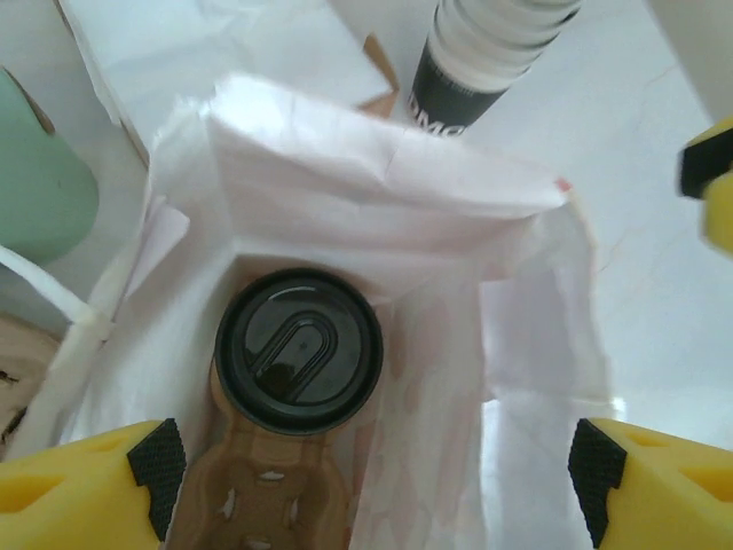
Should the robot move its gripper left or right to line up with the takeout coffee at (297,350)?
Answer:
Left
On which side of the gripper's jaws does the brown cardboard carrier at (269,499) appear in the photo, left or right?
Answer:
Left
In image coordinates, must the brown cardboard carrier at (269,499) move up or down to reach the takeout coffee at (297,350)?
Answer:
Up
